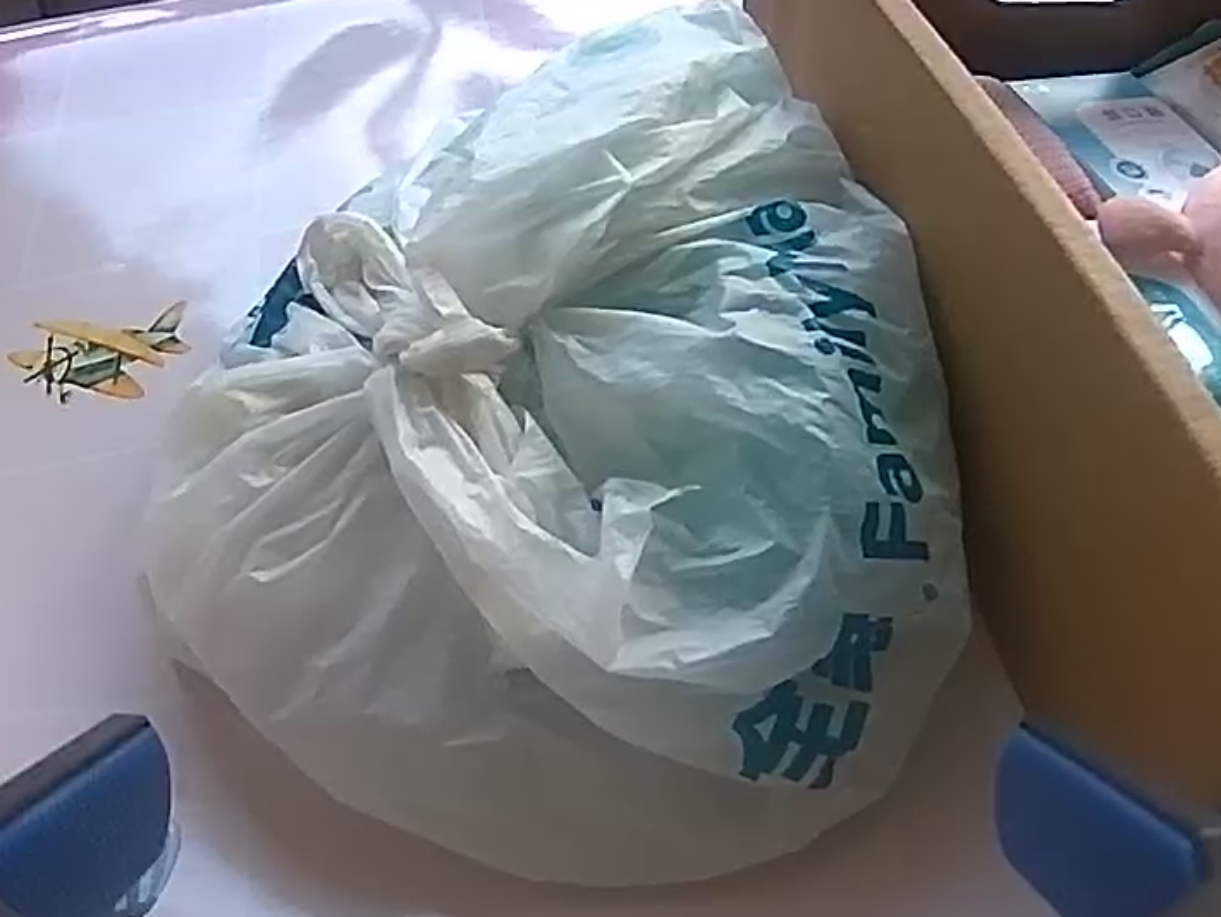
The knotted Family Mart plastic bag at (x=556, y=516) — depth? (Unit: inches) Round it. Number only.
12
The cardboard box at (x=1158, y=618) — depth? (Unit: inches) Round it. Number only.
10
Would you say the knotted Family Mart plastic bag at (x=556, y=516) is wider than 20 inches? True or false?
false
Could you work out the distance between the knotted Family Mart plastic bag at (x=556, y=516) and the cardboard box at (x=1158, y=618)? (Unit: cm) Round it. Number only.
14
